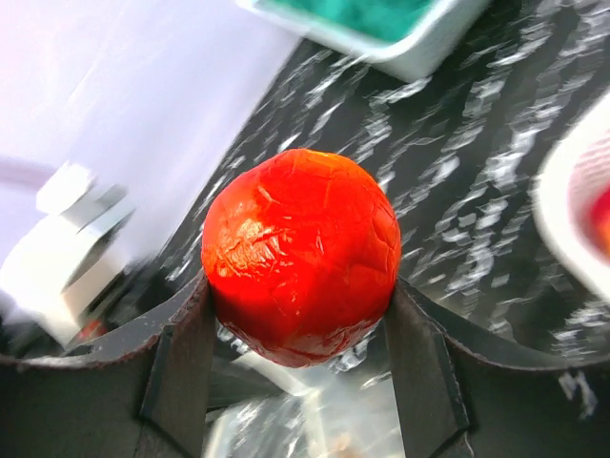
The distance from the camera to point (421, 418) comes out to 4 in.
Seen from the camera, point (562, 168) lies at a depth of 11 in.
In the comparison between point (420, 50) and point (228, 257), the closer to the camera is point (228, 257).
The distance between the lens and point (276, 86) is 24 in.
Taking depth into account, point (420, 50) and point (406, 294) are 14 in apart.
The distance from the camera to point (406, 294) is 5 in.
